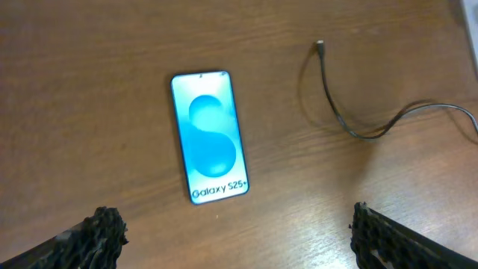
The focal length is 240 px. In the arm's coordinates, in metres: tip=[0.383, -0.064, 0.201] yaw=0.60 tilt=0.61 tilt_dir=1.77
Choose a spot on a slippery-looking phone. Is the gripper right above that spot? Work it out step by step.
Slippery-looking phone: pixel (203, 96)
Where the gripper would land: (193, 178)
Error right in the image ≈ 0.009 m
Error up in the image ≈ 0.102 m
Image right, in the arm's axes = (cos(yaw), sin(yaw)) = (cos(0.60), sin(0.60)) = (0.825, 0.565)
Image up, in the arm's axes = (-sin(yaw), cos(yaw)) = (-0.565, 0.825)
Move = error right × image right + error up × image up = 0.009 × (0.825, 0.565) + 0.102 × (-0.565, 0.825) = (-0.050, 0.089) m
Goal = tip + move = (0.383, -0.064) + (-0.050, 0.089) = (0.333, 0.025) m
Distance to move = √((-0.050)² + 0.089²) = 0.102 m
Lined up (within 0.02 m)? 0.102 ≥ 0.02, so no
